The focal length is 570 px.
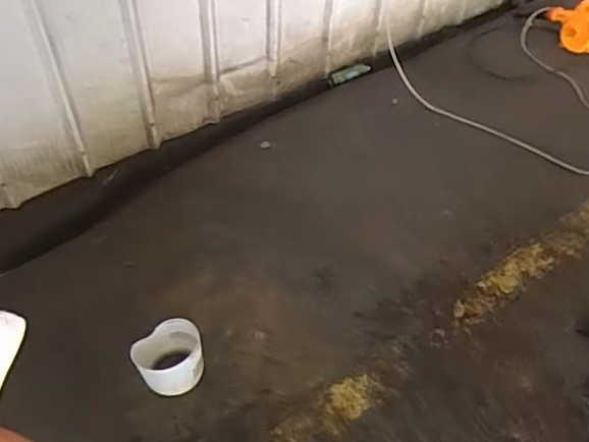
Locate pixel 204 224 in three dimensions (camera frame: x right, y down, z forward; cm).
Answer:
(-30.7, 1.2, 195.2)

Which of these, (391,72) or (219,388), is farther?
(391,72)

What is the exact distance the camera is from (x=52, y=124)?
1.970 m

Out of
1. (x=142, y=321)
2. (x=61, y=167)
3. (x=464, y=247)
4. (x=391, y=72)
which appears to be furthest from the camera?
(x=391, y=72)

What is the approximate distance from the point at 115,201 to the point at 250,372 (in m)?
0.930

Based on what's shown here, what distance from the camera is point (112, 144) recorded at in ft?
7.088

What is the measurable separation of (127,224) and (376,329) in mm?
913

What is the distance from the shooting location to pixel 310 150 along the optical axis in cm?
217.9

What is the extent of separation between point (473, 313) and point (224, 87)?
130.0 centimetres

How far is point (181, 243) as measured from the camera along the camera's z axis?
1.909 meters

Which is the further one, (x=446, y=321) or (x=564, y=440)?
(x=446, y=321)

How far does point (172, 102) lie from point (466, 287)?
1.287 m

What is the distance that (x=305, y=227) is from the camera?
194.6cm

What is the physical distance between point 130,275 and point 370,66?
4.862 feet

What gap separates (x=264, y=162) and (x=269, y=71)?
0.464m

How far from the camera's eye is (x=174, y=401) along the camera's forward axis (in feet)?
5.114

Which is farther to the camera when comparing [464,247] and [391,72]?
[391,72]

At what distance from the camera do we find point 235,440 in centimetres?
149.7

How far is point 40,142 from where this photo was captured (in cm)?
198.9

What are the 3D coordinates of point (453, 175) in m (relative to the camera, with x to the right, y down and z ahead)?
(0.587, -0.167, 2.110)

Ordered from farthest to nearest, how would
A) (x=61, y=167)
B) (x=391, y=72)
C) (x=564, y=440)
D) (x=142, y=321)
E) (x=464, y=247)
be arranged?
1. (x=391, y=72)
2. (x=61, y=167)
3. (x=464, y=247)
4. (x=142, y=321)
5. (x=564, y=440)

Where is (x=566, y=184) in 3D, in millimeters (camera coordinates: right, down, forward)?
(988, -132, 2084)

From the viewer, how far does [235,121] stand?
8.052 ft
